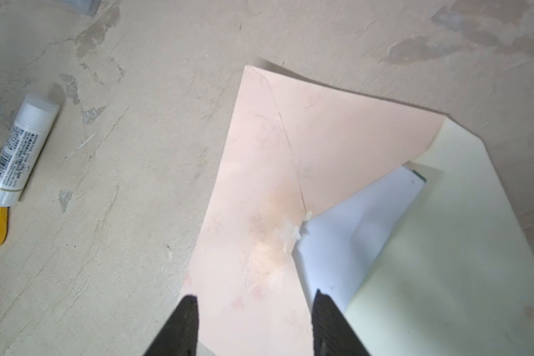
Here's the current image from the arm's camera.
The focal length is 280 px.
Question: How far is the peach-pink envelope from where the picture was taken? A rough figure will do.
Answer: approximately 0.17 meters

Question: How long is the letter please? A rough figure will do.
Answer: approximately 0.07 meters

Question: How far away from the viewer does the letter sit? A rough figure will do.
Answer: approximately 0.15 meters

